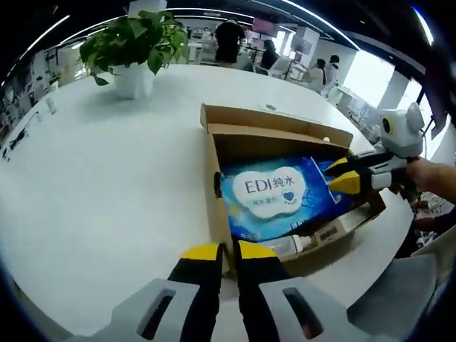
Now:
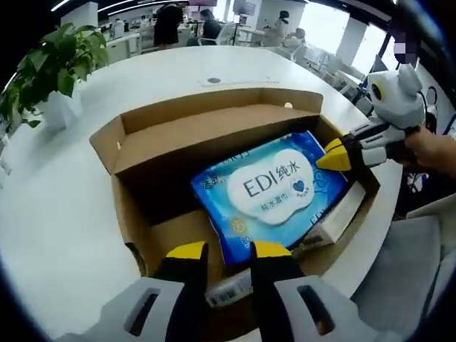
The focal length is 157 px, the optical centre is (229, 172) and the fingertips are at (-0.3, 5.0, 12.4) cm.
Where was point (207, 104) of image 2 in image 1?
[267, 122]
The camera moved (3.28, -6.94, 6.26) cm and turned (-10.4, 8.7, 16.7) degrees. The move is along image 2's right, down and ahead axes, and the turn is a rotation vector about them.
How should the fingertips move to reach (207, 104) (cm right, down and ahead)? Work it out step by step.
Match in image 1: (267, 122)
Lens distortion: small
With the camera's turn undone = (267, 122) rotated by (10.4, -8.7, -16.7) degrees = (224, 84)
Parallax in y = 84 − 104 = -20 px
Pixels from centre = 84 − 172 = -88 px
Depth = (focal length × move down − pixels from centre × move ahead) ÷ parallax = (157 × (-6.94) − (-88) × 6.26) ÷ (-20) = (-1089.58 − (-550.88)) ÷ (-20) = -538.7 ÷ (-20) = 26.9 cm
Right of the camera ≈ -4.1 cm
Down from the camera ≈ -12.6 cm
Offset = (right, down, depth) − fingertips = (-4.1, -12.6, 26.9) − (-0.3, 5.0, 12.4) = (-3.8, -17.6, 14.5) cm
Is that point where the fingertips would close? no
